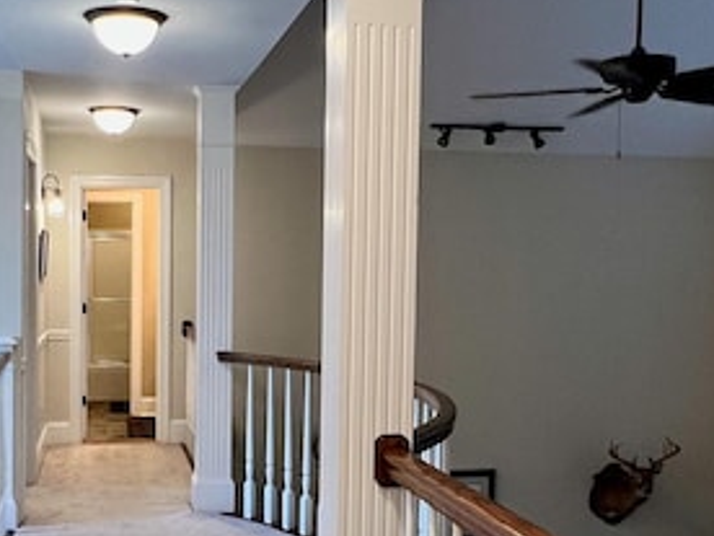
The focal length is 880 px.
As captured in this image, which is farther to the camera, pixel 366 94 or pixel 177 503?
pixel 177 503

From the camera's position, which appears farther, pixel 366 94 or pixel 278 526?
pixel 278 526

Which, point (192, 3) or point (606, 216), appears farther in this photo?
point (606, 216)

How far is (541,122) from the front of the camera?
247 inches

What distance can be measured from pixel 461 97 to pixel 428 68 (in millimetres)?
378

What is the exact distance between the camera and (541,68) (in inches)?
225

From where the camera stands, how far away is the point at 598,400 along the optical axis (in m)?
6.67

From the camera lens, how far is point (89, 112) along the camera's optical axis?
18.5 feet

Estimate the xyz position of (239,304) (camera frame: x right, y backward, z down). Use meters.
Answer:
(-0.84, -6.13, 0.26)

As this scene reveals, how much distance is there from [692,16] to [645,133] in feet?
3.85

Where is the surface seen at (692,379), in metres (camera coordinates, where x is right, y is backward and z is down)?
(2.38, -6.81, 0.83)

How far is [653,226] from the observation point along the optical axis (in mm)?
6793

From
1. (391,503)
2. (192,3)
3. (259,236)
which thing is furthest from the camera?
(259,236)

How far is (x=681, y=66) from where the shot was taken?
5.95 metres

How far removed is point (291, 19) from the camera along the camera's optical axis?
368cm

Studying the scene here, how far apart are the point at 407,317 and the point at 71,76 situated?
10.6ft

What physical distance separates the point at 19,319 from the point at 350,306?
3.15 meters

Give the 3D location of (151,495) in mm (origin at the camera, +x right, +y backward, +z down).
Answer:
(-1217, -5023, 1345)

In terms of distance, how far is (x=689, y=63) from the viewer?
5.86 metres

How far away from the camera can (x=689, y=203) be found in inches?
269

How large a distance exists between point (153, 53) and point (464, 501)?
3.16 m

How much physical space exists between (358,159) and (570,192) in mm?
4874

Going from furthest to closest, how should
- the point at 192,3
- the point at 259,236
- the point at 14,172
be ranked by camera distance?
the point at 259,236 → the point at 14,172 → the point at 192,3
